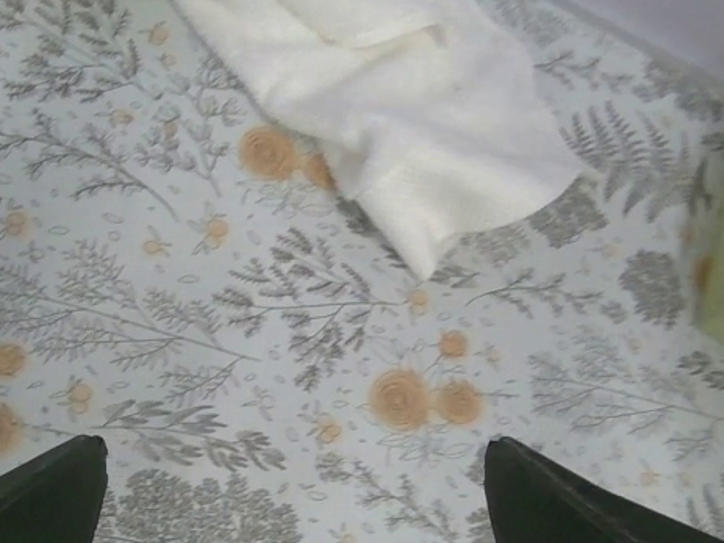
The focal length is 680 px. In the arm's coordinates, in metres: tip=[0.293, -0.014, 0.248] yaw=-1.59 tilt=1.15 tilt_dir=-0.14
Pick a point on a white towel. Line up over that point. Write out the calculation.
White towel: pixel (379, 64)
Spot straight below the gripper: (188, 508)
Error right in the image ≈ 0.109 m
Error up in the image ≈ 0.295 m
Image right, in the arm's axes = (cos(yaw), sin(yaw)) = (cos(-1.59), sin(-1.59)) = (-0.019, -1.000)
Image up, in the arm's axes = (-sin(yaw), cos(yaw)) = (1.000, -0.019)
Move = error right * image right + error up * image up = 0.109 * (-0.019, -1.000) + 0.295 * (1.000, -0.019) = (0.293, -0.115) m
Goal = tip + move = (0.293, -0.014) + (0.293, -0.115) = (0.586, -0.129) m
Distance to move = sqrt(0.293^2 + (-0.115)^2) = 0.315 m
Lined up already (within 0.02 m)? 0.315 >= 0.02, so no
